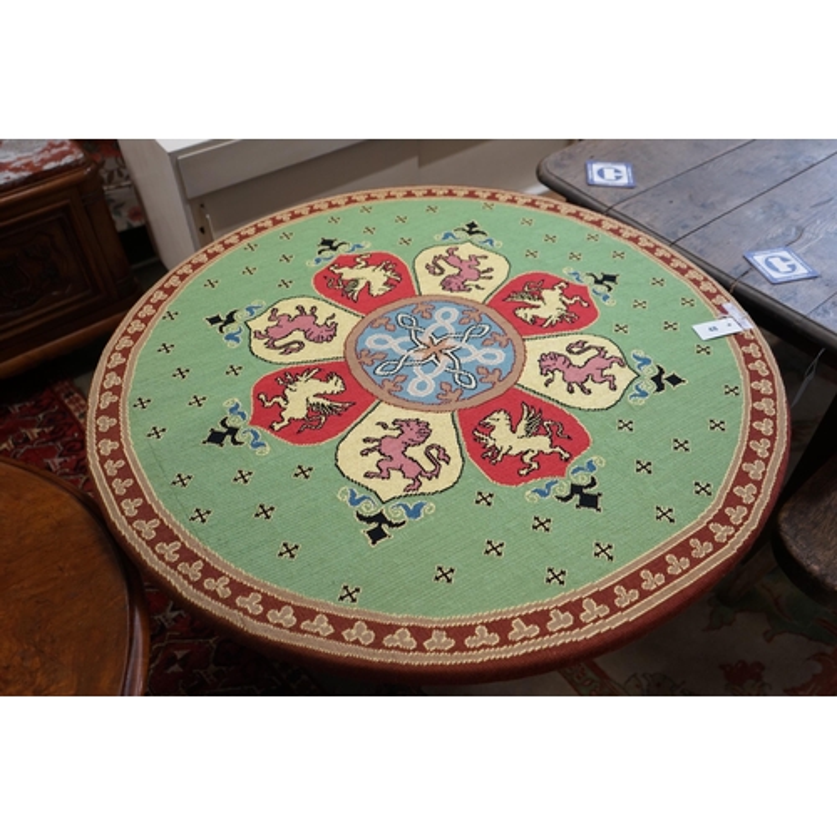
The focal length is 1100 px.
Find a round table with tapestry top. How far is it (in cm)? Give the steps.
Pixel: (434, 434)
Opposite edges: (87, 429), (785, 439)
Size in pixels = sqrt((785 - 87)^2 + (439 - 429)^2) = 698 px
Physical size: about 94.0 cm
Distance from the camera = focal length * physical size / size in pixels = 1100 * 94.0 / 698 = 148.1 cm
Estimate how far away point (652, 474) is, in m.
1.44
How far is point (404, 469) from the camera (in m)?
1.44
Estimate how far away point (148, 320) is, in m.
1.65
